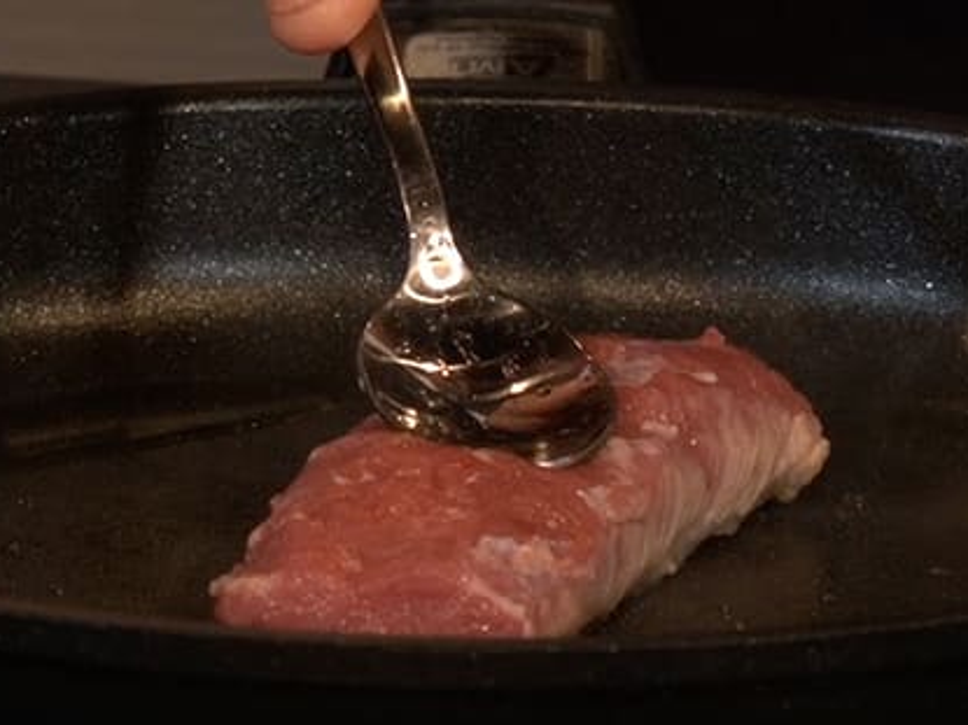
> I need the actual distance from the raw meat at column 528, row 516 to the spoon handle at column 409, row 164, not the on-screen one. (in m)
roughly 0.106 m
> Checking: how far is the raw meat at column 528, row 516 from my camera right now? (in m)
roughly 0.675 m
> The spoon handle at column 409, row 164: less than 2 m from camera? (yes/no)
yes
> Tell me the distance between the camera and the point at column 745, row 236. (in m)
roughly 0.815 m
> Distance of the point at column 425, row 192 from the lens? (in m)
roughly 0.753 m
